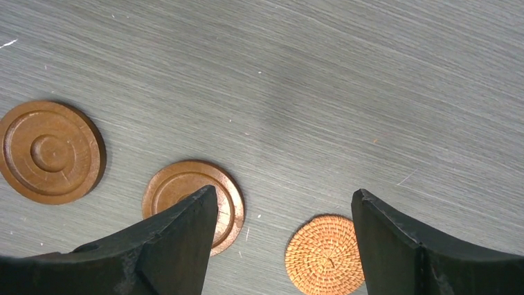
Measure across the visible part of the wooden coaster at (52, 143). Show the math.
Physical size ≈ 10.7 cm
Edge pixels: (52, 102), (52, 203)
Apparent size = 203 − 102 = 101 px
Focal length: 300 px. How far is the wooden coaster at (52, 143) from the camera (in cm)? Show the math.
Distance = focal length × physical size ÷ apparent size = 300 × 10.7 ÷ 101 = 31.8 cm
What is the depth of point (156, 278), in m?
0.082
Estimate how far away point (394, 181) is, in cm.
32.5
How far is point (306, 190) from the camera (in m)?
0.327
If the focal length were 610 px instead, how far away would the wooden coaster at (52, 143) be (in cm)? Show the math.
Distance = focal length × physical size ÷ apparent size = 610 × 10.7 ÷ 101 = 64.6 cm
